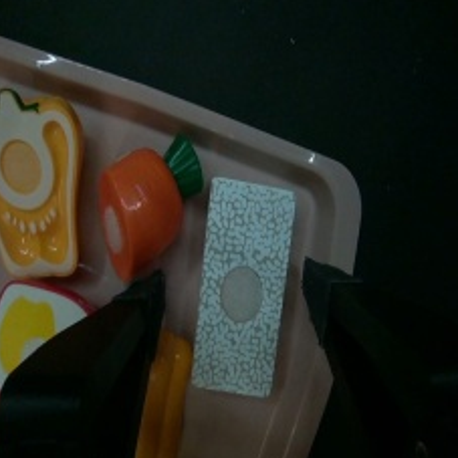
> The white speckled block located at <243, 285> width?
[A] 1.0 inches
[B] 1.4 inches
B
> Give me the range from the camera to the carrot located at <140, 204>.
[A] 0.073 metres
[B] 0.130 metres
B
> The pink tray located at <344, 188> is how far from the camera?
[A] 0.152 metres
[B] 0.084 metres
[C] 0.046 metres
A
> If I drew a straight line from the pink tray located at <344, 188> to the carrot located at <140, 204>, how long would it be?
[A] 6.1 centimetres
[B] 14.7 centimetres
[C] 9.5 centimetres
C
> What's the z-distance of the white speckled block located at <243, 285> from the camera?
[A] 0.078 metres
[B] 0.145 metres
B
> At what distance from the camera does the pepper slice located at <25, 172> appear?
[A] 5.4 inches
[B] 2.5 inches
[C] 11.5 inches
A
